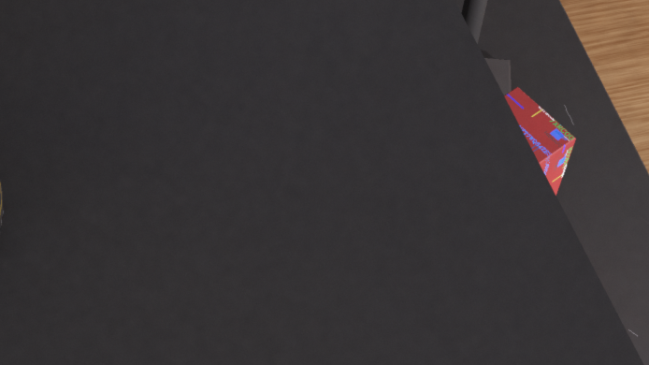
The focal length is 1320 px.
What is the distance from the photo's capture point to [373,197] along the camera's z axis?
1.052 ft

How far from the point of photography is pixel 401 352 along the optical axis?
0.974ft

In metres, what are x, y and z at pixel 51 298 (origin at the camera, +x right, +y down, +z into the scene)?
(-0.062, 0.026, 0.300)

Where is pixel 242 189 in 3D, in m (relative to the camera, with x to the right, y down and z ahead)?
(-0.020, 0.002, 0.320)

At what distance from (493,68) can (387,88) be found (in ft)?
2.620

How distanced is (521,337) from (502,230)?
0.029 m

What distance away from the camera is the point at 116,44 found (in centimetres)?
34.4

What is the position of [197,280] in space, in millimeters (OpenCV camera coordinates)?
(-29, 22, 305)

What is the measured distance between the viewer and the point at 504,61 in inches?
44.54

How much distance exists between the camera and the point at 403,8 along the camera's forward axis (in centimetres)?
35.7

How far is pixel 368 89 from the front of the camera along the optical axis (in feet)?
1.117

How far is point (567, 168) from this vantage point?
1.087m

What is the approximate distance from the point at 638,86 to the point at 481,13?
1.066 metres

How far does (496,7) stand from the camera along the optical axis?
1188 millimetres

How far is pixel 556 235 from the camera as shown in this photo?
0.318m
